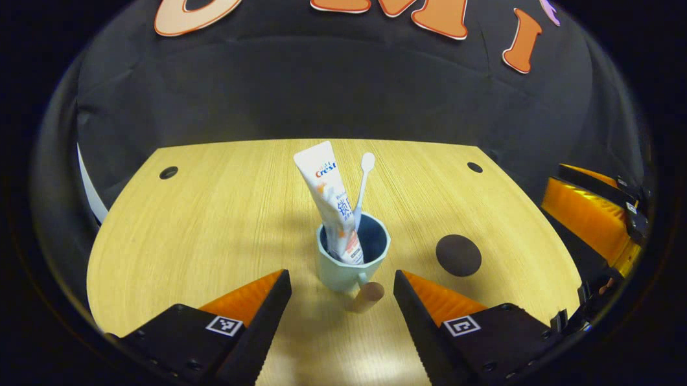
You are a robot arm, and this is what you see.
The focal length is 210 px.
The point at (456, 287) and the point at (207, 282): which one is nearer to the camera?
=> the point at (207, 282)
Along the viewing direction, how far away is the point at (336, 287)?
=> 236 mm
If I drew a straight line from the point at (207, 282) to the point at (352, 260), how long would it be?
=> 212 mm
